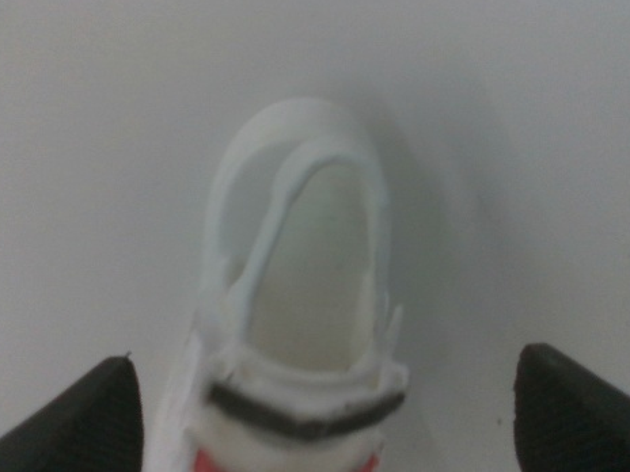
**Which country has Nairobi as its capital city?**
Nairobi is the capital city of Kenya.

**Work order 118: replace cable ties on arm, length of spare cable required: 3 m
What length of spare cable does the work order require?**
3 m

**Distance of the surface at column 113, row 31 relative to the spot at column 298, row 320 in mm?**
Close to 92 millimetres.

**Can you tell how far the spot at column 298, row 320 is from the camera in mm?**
Approximately 171 millimetres.

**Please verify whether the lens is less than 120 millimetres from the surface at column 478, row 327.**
No.

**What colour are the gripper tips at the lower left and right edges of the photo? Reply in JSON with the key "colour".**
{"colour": "black"}

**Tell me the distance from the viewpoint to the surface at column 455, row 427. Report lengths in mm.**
Around 190 millimetres.

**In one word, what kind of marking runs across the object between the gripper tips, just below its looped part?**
Band

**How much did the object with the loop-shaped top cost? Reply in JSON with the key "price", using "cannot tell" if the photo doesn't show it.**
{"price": "cannot tell"}

